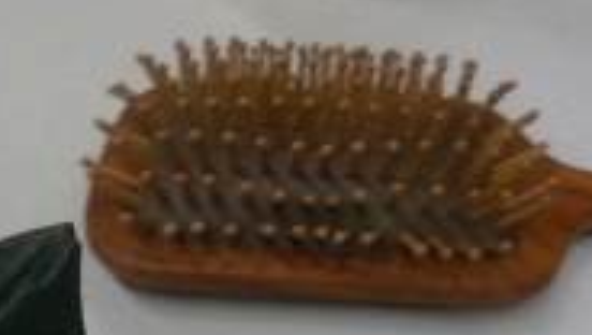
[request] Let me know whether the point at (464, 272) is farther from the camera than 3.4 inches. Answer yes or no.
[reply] Yes.
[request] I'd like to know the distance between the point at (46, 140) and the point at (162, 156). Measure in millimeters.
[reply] Approx. 65 millimeters.
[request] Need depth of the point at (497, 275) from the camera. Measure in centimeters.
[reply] Approx. 17.6 centimeters.
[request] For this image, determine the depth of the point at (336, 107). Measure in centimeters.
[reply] Approx. 19.5 centimeters.
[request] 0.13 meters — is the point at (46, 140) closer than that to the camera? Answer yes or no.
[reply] No.
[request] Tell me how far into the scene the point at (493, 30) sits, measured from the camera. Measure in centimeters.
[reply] Approx. 30.2 centimeters.
